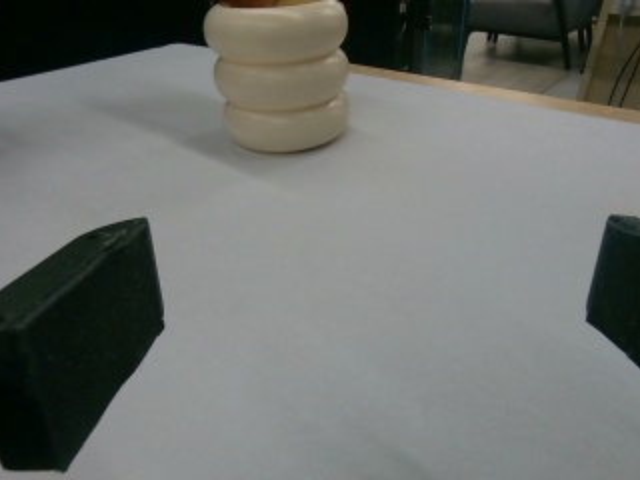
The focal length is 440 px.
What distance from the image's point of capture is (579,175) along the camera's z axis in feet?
0.921

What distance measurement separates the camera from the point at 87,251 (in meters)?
0.075

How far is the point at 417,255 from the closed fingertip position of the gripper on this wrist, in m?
0.117

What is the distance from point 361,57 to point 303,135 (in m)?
1.345

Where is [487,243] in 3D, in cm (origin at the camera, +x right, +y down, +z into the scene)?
(8.9, 0.2, 22.7)

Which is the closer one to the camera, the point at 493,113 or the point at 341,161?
the point at 341,161

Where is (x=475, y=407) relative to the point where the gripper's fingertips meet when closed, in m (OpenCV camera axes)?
(0.040, 0.053, 0.039)

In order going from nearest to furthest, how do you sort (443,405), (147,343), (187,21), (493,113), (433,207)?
(147,343) < (443,405) < (433,207) < (493,113) < (187,21)

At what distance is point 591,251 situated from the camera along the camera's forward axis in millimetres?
215

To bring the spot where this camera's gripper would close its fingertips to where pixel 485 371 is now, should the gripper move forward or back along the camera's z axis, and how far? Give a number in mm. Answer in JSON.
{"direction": "forward", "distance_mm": 51}

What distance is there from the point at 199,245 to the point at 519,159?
22.8 cm

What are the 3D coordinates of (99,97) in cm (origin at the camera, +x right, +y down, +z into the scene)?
(-24.0, -15.6, 48.4)

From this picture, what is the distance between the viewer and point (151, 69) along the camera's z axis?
1.887 feet

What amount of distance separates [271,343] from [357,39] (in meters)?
1.515

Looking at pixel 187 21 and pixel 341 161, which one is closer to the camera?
pixel 341 161

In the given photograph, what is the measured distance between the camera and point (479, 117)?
1.239 ft

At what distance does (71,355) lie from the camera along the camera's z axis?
65mm

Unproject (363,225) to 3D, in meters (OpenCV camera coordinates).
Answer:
(0.025, -0.009, 0.250)

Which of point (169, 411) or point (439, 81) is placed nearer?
point (169, 411)

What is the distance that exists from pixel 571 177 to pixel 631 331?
0.237 metres

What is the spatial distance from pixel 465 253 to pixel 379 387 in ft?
0.311

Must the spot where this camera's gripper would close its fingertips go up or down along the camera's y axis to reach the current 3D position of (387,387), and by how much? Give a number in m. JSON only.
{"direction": "down", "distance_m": 0.048}

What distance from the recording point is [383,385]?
161 mm

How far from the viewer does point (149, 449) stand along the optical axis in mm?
149

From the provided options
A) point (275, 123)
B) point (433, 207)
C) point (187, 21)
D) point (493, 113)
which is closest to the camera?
point (433, 207)

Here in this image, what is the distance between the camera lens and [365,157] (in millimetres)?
325

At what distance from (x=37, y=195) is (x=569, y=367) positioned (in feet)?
1.083
